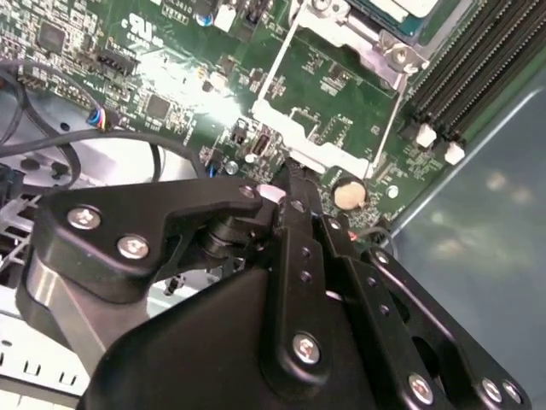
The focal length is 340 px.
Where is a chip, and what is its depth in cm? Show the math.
Pixel: (52, 36)
Edge pixels: (38, 34), (63, 40)
Size in pixels = √((63 - 38)² + (40 - 34)²) = 26 px
Real size ≈ 1.2 cm
Distance from the camera = focal length · real size / size in pixels = 340 · 1.2 / 26 = 15.7 cm
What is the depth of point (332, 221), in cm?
13.3
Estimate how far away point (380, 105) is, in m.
0.182
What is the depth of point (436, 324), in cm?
9.6
